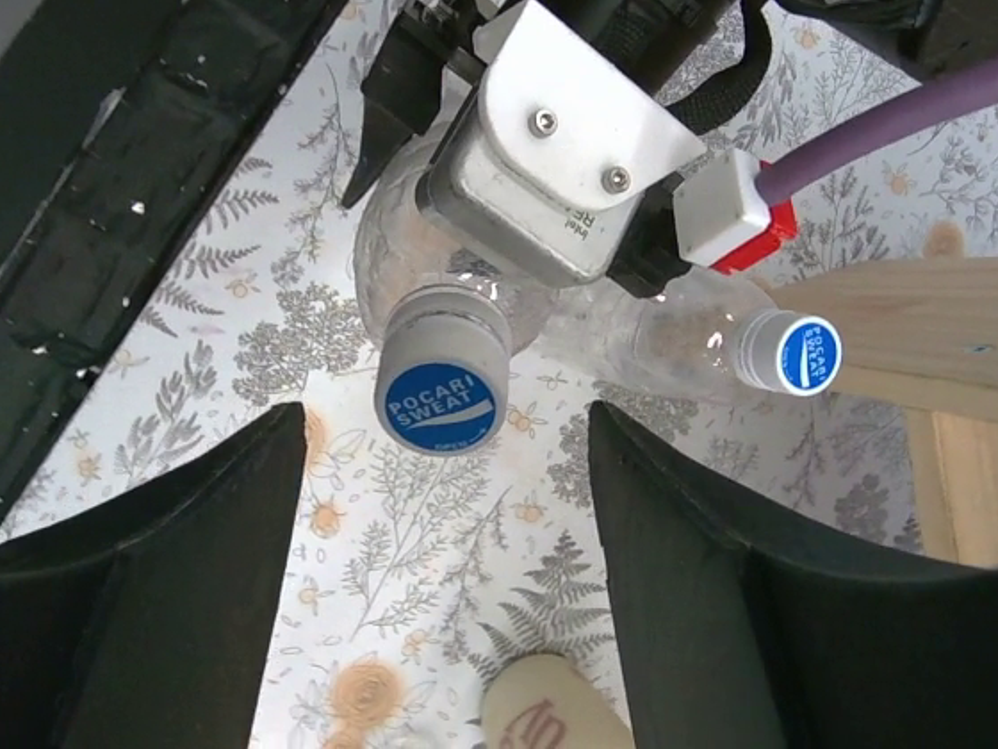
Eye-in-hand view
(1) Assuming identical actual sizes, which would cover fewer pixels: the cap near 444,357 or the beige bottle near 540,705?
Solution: the beige bottle
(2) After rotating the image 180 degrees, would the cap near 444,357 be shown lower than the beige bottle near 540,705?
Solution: yes
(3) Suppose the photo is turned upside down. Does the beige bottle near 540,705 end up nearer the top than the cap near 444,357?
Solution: yes
